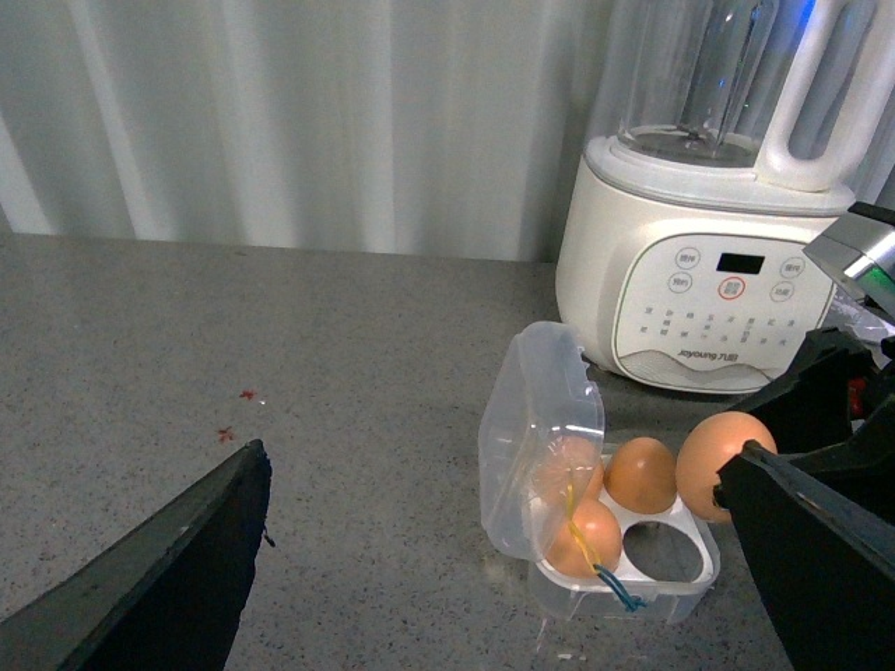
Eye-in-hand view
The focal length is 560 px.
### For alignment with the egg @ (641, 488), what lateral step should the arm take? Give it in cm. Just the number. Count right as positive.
10.3

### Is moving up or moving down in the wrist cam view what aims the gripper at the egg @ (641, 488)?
down

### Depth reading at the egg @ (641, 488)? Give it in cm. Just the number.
31.9

